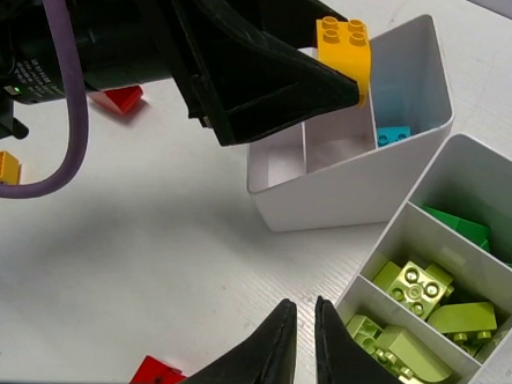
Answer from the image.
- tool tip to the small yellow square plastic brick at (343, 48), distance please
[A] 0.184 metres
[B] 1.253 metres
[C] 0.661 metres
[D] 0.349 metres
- [A] 0.184 metres
